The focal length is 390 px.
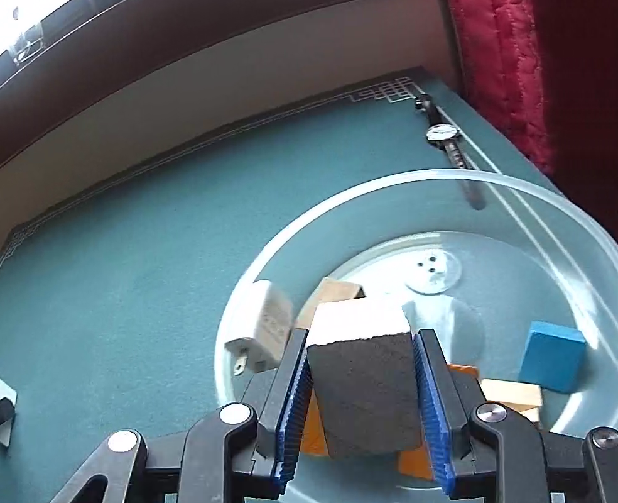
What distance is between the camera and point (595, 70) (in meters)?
0.225

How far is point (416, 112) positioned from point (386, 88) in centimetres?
9.1

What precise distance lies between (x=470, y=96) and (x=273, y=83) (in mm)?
261

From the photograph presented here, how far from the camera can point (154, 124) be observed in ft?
1.678

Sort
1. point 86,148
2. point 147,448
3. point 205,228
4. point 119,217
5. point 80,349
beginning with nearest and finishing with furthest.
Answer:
point 147,448 → point 80,349 → point 205,228 → point 119,217 → point 86,148

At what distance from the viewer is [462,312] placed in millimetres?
205

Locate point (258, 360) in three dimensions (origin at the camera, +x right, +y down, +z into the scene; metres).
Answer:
(-0.027, 0.057, 0.197)

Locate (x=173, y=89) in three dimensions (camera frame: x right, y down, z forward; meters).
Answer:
(-0.196, -0.220, 0.482)

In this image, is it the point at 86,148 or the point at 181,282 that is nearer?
the point at 181,282

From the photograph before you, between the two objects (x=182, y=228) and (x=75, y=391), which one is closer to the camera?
(x=75, y=391)

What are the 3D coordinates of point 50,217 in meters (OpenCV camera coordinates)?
(-0.436, -0.051, 0.541)

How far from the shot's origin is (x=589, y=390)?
5.72 inches

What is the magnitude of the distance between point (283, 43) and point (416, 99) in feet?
0.657

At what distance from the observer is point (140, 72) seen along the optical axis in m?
0.456

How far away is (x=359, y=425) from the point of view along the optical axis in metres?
0.108

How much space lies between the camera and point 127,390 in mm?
250

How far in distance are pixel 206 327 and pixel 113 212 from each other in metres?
0.282

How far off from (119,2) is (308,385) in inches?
22.38

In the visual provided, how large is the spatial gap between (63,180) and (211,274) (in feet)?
1.409

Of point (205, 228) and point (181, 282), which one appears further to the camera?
point (205, 228)

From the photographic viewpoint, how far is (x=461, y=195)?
0.860 ft

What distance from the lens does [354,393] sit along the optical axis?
0.107 m

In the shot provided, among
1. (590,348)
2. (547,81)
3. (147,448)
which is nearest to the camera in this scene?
(147,448)
